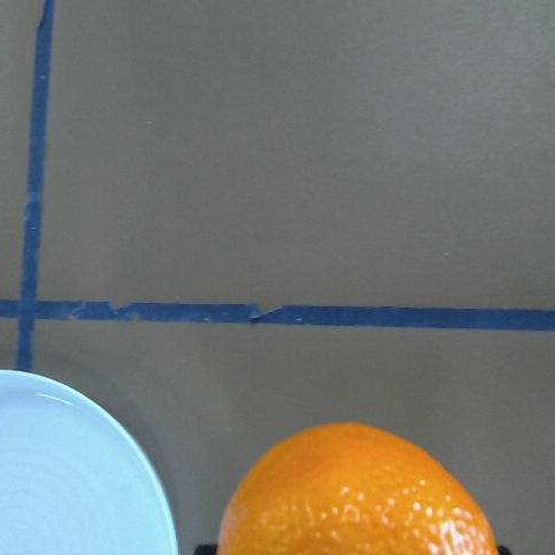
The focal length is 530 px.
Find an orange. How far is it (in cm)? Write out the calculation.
Location: (342, 488)
Opposite edges: (237, 489), (464, 489)
Span in pixels = 464 - 237 = 227 px
Physical span ≈ 6.5 cm
Distance = focal length × physical span / span in pixels = 530 × 6.5 / 227 = 15.2 cm
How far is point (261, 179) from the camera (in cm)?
27.7
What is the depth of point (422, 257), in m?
0.261
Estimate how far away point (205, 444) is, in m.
0.267
